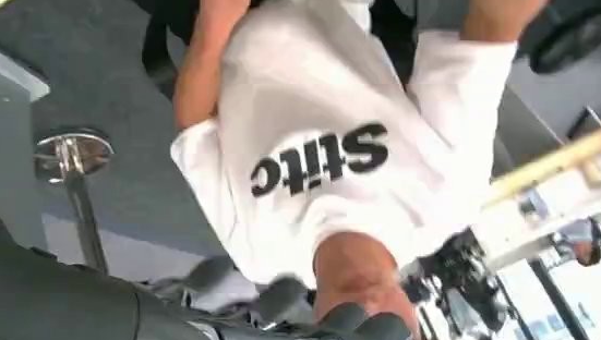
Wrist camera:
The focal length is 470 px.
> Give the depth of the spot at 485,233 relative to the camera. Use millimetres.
2563 millimetres.
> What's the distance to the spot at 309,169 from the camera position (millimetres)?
793 millimetres.
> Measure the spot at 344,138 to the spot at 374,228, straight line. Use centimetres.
15.5 centimetres.
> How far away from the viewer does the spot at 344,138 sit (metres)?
0.789 metres.
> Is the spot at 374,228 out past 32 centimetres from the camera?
Yes.
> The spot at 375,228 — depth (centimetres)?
76.4 centimetres.
